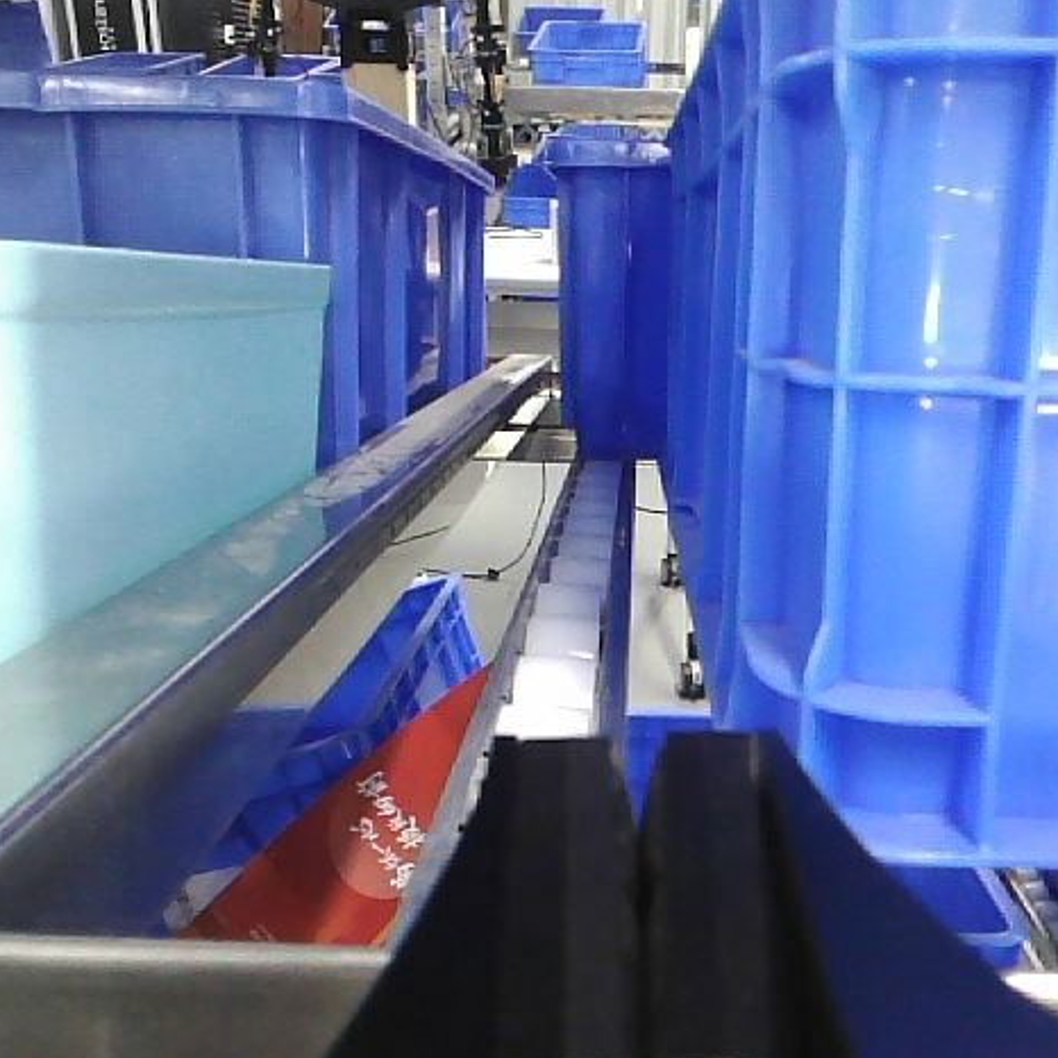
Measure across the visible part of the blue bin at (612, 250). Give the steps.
Actual size ≈ 17.4 cm
Endpoints: (604, 138), (629, 457)
Size in pixels = √((629 − 604)² + (457 − 138)²) = 320 px
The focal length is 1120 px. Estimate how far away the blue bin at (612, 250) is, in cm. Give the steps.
Depth = focal length × actual size ÷ size in pixels = 1120 × 17.4 ÷ 320 = 60.9 cm
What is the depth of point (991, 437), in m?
0.196
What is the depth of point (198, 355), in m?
0.352
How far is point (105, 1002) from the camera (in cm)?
17.4
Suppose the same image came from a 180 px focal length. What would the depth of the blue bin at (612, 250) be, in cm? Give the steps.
Depth = focal length × actual size ÷ size in pixels = 180 × 17.4 ÷ 320 = 9.8 cm
